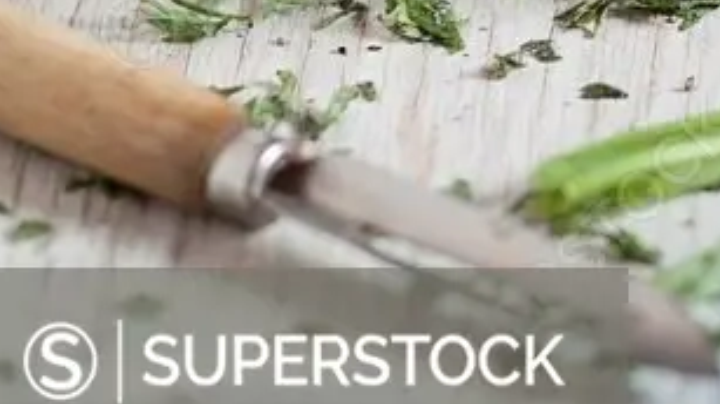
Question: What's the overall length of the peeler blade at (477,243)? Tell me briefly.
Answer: Probably 8.3 centimetres.

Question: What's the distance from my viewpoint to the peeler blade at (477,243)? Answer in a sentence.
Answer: I'd estimate 72.4 centimetres.

